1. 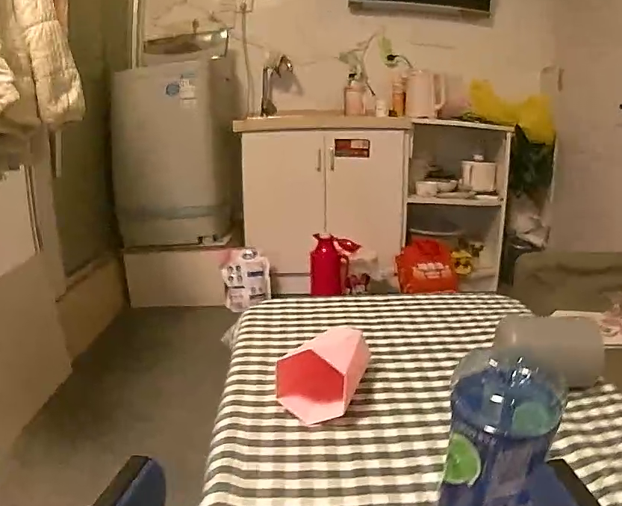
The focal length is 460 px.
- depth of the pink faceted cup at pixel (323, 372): 0.4m
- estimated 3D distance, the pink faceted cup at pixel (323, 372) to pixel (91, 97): 1.8m
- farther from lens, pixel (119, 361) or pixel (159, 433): Pixel (119, 361)
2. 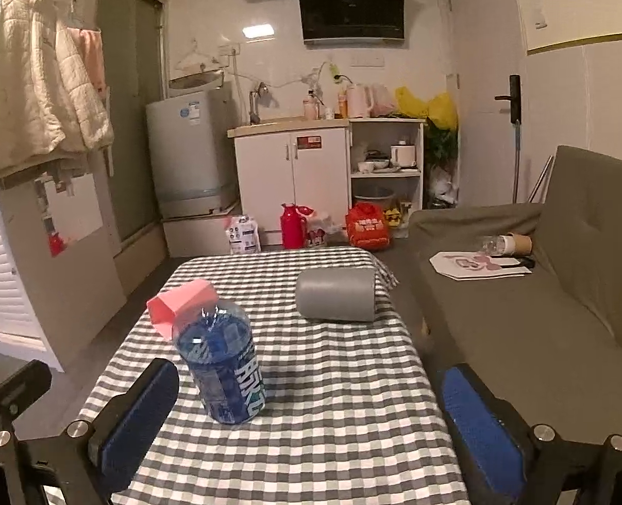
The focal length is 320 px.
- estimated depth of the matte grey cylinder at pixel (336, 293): 0.4m
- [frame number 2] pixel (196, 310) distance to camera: 0.3m
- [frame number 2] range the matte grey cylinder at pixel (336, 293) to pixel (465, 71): 2.1m
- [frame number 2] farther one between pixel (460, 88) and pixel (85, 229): Pixel (460, 88)
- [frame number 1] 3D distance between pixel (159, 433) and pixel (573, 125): 2.1m
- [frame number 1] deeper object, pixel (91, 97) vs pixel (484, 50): Pixel (484, 50)
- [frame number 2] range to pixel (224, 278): 0.6m
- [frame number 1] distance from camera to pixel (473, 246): 2.2m
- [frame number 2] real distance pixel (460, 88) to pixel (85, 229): 2.4m
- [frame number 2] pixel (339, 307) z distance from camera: 0.4m
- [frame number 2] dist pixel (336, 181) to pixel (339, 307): 1.6m
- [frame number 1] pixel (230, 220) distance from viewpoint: 2.1m
